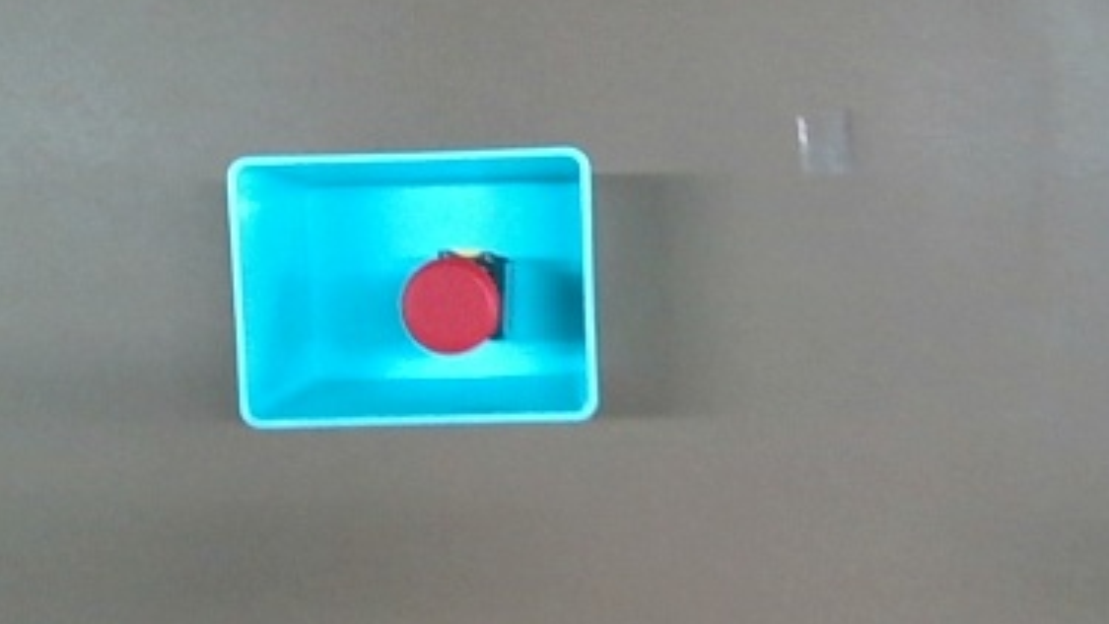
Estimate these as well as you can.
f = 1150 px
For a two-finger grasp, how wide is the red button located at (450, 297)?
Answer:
My estimate is 3.8 centimeters.
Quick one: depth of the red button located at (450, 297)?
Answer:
That's 44.7 centimeters.
